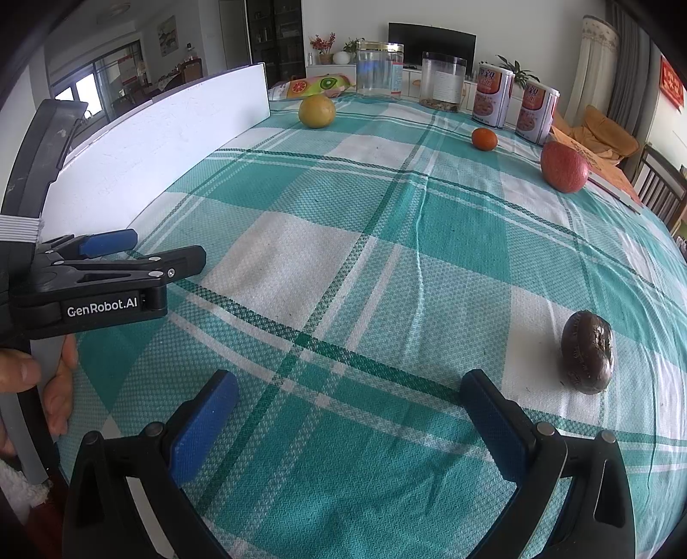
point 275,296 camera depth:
137mm
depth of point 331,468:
87mm
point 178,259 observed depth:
126mm
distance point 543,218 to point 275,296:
231mm
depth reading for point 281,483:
83mm
